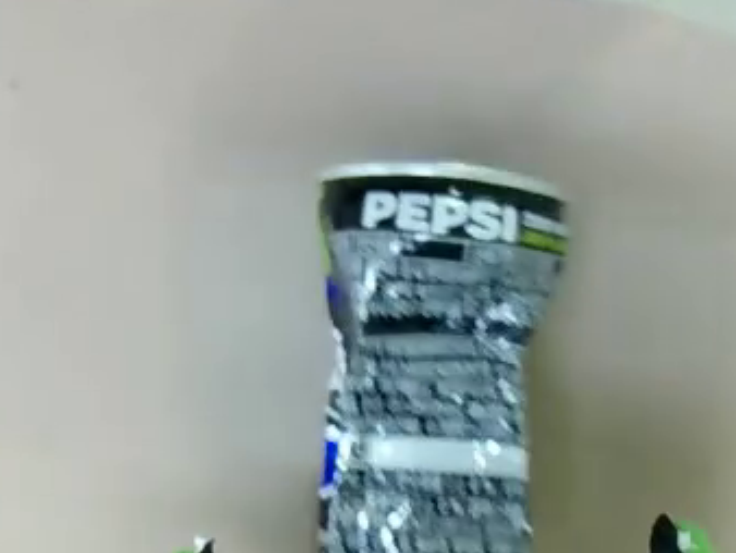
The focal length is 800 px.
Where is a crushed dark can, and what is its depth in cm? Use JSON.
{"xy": [443, 251], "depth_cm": 13.8}
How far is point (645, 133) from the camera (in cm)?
17.6
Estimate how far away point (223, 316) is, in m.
0.196
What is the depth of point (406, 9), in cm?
18.2
